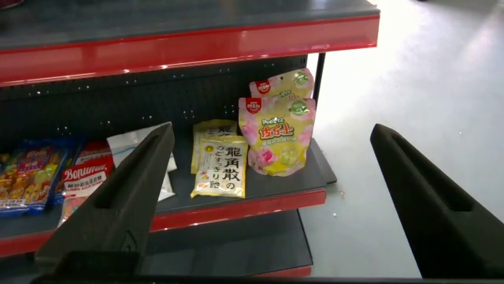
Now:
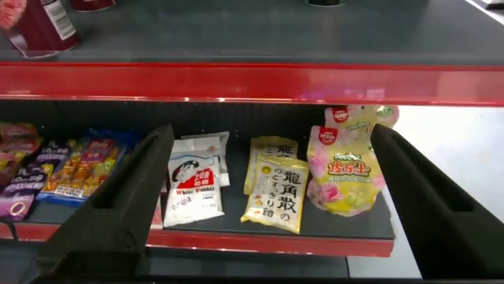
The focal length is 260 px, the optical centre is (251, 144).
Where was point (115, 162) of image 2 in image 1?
[57, 166]
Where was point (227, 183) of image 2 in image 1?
[174, 167]
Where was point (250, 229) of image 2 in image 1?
[200, 202]
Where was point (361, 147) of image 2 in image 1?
[282, 110]
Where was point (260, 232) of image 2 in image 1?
[209, 203]
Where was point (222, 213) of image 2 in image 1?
[172, 193]
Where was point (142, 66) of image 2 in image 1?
[55, 47]
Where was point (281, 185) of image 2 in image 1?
[224, 160]
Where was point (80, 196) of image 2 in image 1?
[22, 205]
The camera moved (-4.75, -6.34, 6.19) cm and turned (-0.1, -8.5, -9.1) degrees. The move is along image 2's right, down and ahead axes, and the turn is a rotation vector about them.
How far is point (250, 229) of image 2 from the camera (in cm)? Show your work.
Match in image 1: (200, 202)
Lens distortion: small
Without the rotation = (200, 202) rotated by (0.1, 8.5, 9.1) degrees = (231, 195)
Disparity in y = 195 - 229 = -34 px
Pixels from centre = 195 - 144 = 51 px
Depth = (focal length * move down - pixels from centre * move ahead) / disparity = (260 * (-6.34) - 51 * 6.19) / (-34) = (-1648.4 - 315.69) / (-34) = -1964.09 / (-34) = 57.8 cm
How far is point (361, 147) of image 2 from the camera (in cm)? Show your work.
Match in image 1: (282, 110)
Lens distortion: small
Without the rotation = (282, 110) rotated by (0.1, 8.5, 9.1) degrees = (327, 117)
Disparity in x = 327 - 361 = -34 px
Pixels from centre = 327 - 251 = 76 px
Depth = (focal length * move right - pixels from centre * move ahead) / disparity = (260 * (-4.75) - 76 * 6.19) / (-34) = (-1235 - 470.44) / (-34) = -1705.44 / (-34) = 50.2 cm
